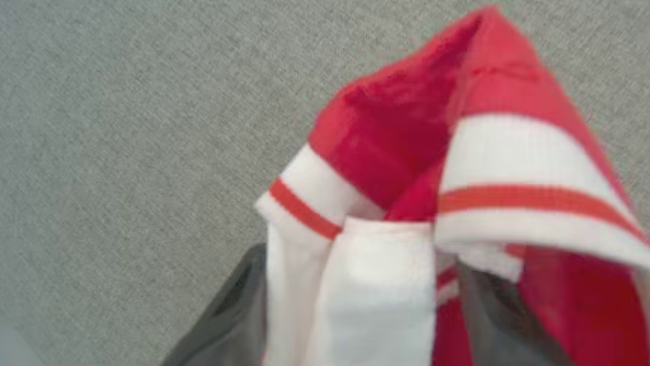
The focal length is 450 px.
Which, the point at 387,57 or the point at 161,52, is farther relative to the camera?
the point at 161,52

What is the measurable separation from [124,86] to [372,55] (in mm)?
112

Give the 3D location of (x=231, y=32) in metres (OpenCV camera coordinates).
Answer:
(-0.039, -0.063, 0.197)

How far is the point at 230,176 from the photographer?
0.184m

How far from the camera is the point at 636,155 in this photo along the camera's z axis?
144mm

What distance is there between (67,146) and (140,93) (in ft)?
0.145

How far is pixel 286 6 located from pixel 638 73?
13.4 centimetres

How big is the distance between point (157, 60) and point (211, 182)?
0.063 metres

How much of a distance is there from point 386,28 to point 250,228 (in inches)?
3.68

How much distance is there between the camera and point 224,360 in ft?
0.236

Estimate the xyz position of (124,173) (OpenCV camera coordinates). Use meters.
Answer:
(-0.087, -0.004, 0.201)

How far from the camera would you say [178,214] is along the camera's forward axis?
189mm

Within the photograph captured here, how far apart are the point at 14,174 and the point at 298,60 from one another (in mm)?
151

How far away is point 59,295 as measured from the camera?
0.681 feet

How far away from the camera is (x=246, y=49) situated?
0.635 feet

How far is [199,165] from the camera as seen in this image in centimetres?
18.9

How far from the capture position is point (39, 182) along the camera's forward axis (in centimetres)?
21.7

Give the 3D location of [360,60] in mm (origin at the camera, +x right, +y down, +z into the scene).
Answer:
(14, -47, 178)

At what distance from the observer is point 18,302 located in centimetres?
21.8
